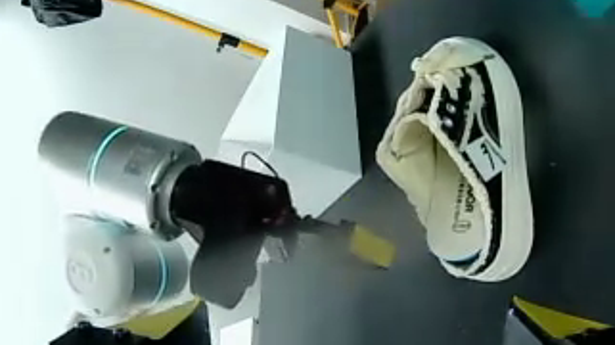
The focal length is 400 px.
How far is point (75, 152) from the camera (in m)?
0.32
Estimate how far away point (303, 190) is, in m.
0.61
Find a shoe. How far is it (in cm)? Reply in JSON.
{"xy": [462, 161], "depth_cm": 30.4}
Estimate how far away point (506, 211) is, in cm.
30.1
